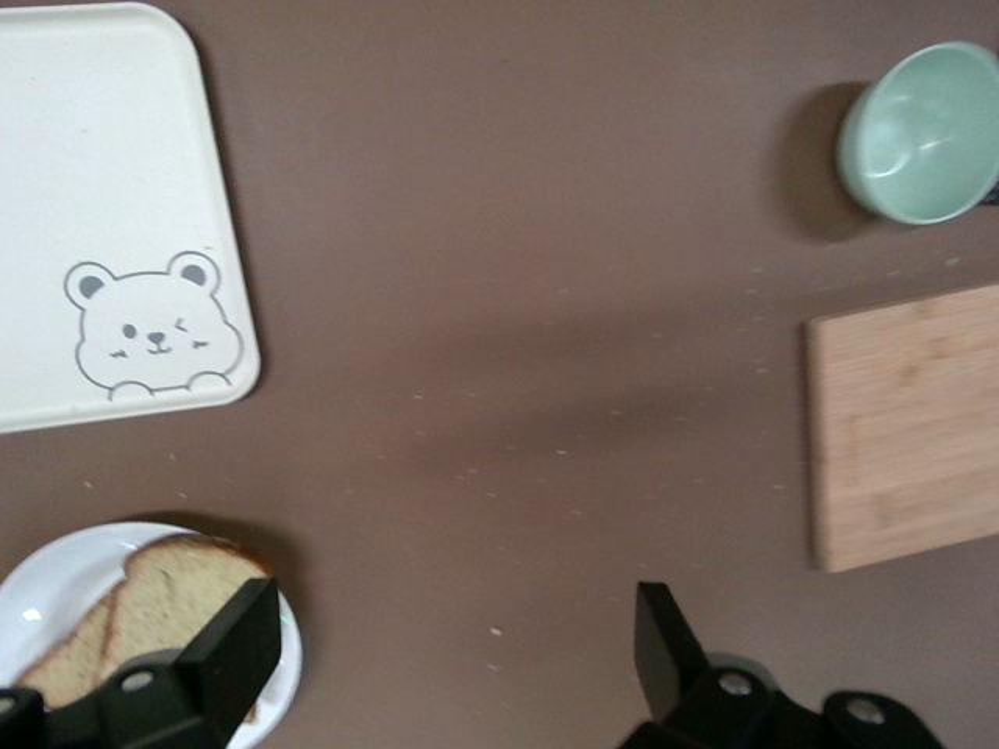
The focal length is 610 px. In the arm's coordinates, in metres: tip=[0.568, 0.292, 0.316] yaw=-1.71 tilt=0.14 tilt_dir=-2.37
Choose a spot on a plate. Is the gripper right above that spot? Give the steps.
Plate: at (64, 578)
Spot straight below the gripper: (439, 372)
Gap right in the image ≈ -0.288 m
Gap up in the image ≈ -0.143 m
Image right, in the arm's axes = (cos(yaw), sin(yaw)) = (cos(-1.71), sin(-1.71)) = (-0.139, -0.990)
Image up, in the arm's axes = (-sin(yaw), cos(yaw)) = (0.990, -0.139)
Move = gap right × image right + gap up × image up = -0.288 × (-0.139, -0.990) + (-0.143) × (0.990, -0.139) = (-0.102, 0.305) m
Goal = tip + move = (0.568, 0.292) + (-0.102, 0.305) = (0.466, 0.597) m
Distance to move = √((-0.102)² + 0.305²) = 0.322 m
Lined up (within 0.02 m)? 0.322 ≥ 0.02, so no
